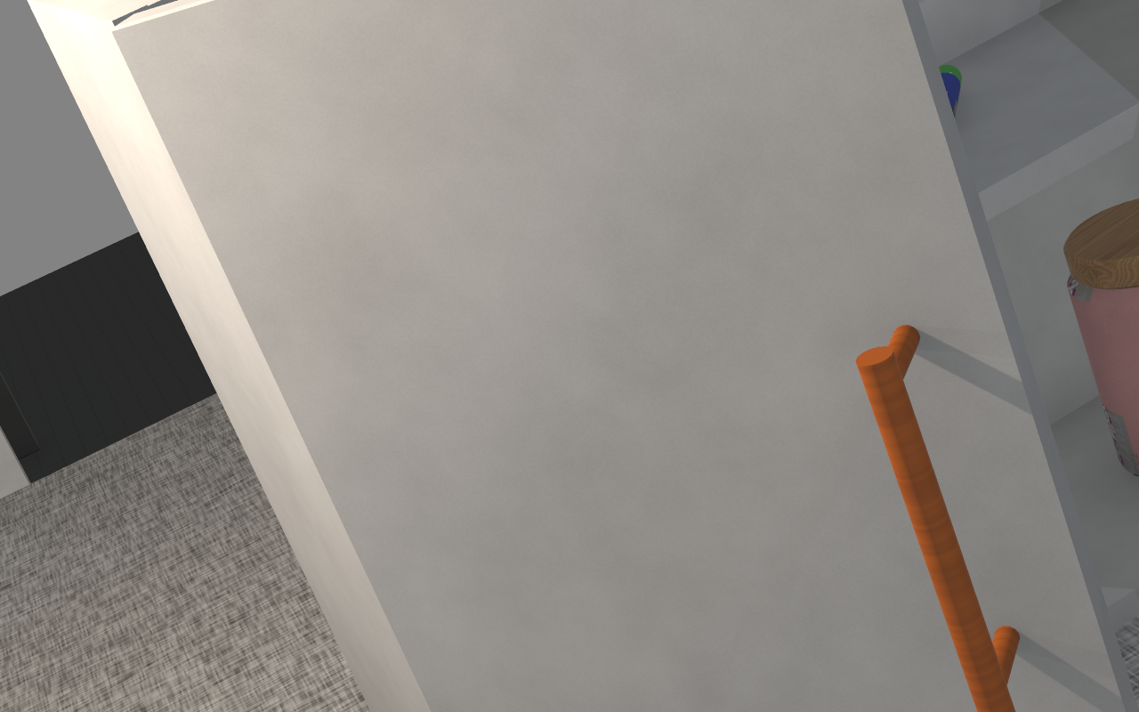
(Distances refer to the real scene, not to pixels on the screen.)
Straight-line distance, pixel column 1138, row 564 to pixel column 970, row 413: 34 centimetres.
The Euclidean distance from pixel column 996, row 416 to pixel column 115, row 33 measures 30 centimetres.
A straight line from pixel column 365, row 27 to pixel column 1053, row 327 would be 53 centimetres long.
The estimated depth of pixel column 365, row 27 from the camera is 61 centimetres.
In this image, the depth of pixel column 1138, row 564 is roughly 90 centimetres.
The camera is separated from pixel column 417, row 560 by 70 centimetres.
